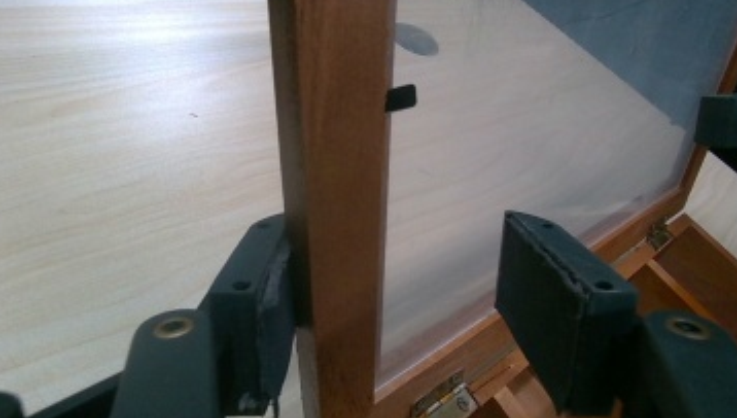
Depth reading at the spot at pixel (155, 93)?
25.6 cm
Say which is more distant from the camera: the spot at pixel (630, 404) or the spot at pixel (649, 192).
The spot at pixel (649, 192)
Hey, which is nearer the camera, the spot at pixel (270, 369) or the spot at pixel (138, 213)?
The spot at pixel (270, 369)
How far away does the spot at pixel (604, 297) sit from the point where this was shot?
6.8 cm
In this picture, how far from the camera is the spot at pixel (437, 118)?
9.1 cm
